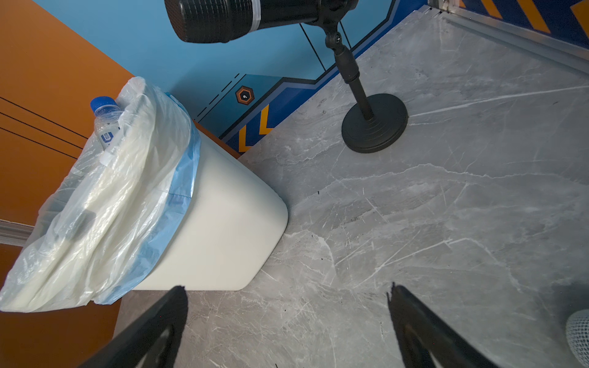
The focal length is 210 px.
If only the right half of the picture were kept, would the blue cap near x=101, y=101 be cropped out?
Answer: yes
If I widen the canvas only on the side opposite where the black microphone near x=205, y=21 lies relative to the gripper, do I extend the left or right edge?
Answer: right
Which way should the wrist shift in the image, left or right, to go from hovering above the blue cap near x=101, y=101 to hovering above the black microphone?
Answer: right
